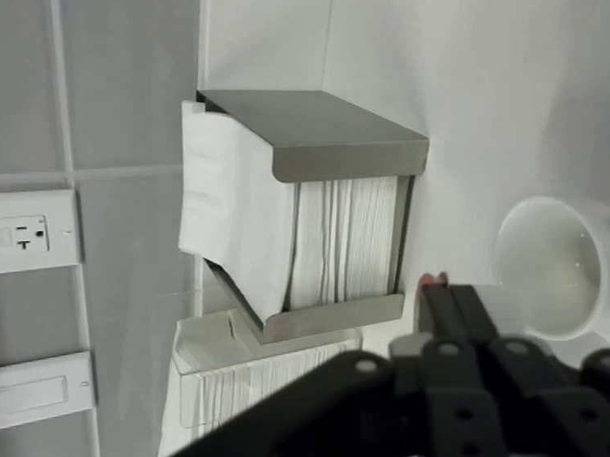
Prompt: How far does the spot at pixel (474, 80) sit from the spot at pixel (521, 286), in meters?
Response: The straight-line distance between the spot at pixel (521, 286) and the spot at pixel (474, 80) is 0.138m.

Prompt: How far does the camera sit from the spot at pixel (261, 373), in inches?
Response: The depth of the spot at pixel (261, 373) is 19.1in.

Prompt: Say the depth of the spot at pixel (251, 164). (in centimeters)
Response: The distance from the camera to the spot at pixel (251, 164) is 40.9cm.

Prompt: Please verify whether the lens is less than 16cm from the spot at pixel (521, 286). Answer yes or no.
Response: No

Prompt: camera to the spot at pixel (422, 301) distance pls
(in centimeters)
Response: The spot at pixel (422, 301) sits 16.0cm from the camera.

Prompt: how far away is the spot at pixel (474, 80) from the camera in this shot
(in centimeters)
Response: In camera coordinates, the spot at pixel (474, 80) has a depth of 34.4cm.

